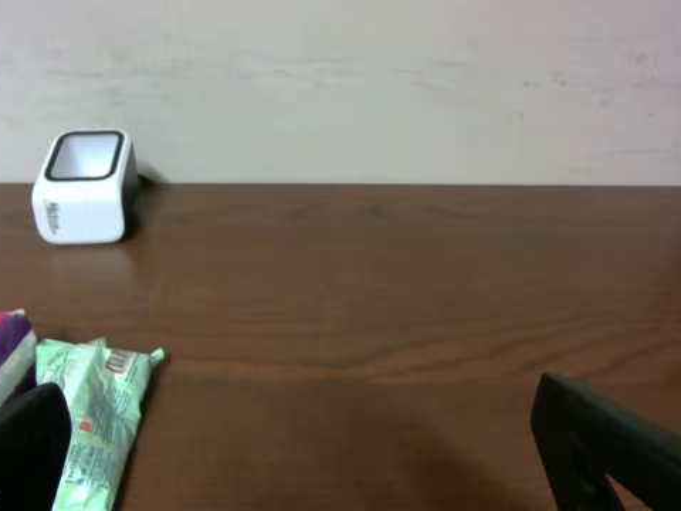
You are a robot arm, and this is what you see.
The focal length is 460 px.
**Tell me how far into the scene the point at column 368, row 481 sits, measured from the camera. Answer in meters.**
~0.254 meters

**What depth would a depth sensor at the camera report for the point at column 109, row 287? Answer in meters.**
~0.389 meters

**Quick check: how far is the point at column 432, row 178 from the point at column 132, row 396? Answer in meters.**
~0.472 meters

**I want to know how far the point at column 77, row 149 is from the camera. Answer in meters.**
~0.463 meters

